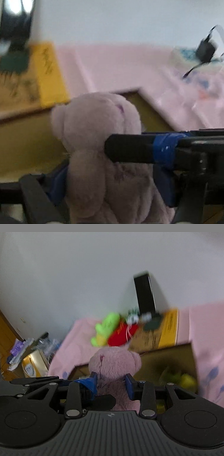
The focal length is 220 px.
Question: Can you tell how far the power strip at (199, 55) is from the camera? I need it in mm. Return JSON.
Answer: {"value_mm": 609}

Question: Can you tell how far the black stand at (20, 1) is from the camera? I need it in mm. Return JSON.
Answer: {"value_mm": 401}

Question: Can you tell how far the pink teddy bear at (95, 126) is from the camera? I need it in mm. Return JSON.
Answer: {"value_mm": 140}

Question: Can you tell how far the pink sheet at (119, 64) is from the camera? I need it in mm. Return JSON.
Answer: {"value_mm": 560}

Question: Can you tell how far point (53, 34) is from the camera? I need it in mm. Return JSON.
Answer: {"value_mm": 539}

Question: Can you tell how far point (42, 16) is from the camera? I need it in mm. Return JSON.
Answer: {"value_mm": 493}

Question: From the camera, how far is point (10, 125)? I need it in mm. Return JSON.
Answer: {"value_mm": 229}

